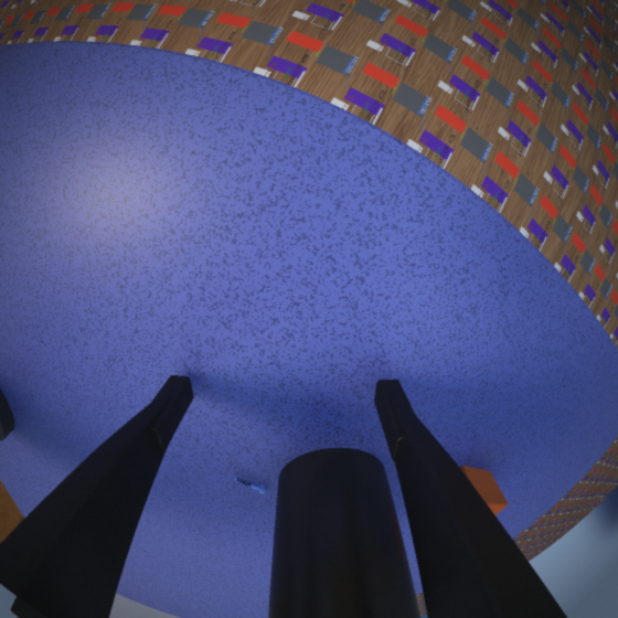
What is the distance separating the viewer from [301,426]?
138 millimetres

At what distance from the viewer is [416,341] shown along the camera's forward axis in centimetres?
12.2

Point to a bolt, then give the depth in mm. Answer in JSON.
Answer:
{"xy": [252, 485], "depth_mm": 151}

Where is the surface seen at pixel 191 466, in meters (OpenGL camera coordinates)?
(-0.072, -0.096, -0.151)

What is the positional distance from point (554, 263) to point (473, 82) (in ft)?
2.051

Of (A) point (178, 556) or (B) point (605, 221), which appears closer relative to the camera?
(A) point (178, 556)

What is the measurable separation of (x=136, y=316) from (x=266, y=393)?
2.77 inches

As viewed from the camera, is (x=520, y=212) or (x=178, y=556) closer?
(x=178, y=556)

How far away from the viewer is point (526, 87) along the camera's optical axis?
20.83 inches

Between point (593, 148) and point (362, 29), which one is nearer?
point (362, 29)

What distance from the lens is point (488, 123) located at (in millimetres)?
587

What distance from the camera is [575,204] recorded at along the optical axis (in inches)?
25.65

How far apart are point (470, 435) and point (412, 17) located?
96.0 cm

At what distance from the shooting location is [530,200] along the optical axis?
0.659 meters

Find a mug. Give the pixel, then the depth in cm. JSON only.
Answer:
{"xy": [338, 541], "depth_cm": 9.2}

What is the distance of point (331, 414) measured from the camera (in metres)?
0.136

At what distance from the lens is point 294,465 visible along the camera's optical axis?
0.142 m

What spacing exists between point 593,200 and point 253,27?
4.019ft

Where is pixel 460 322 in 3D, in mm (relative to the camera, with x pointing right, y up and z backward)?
(68, -6, -119)
